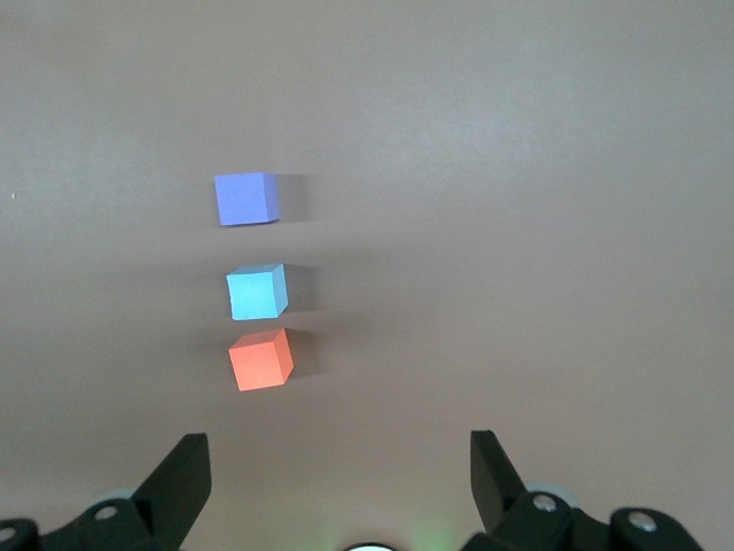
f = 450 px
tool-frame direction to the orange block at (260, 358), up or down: down
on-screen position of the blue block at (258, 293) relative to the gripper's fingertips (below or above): above
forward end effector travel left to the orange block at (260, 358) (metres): 0.406
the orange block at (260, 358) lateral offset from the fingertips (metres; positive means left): +0.127
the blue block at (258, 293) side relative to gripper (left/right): left
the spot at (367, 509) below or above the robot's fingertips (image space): below
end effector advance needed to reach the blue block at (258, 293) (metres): 0.399
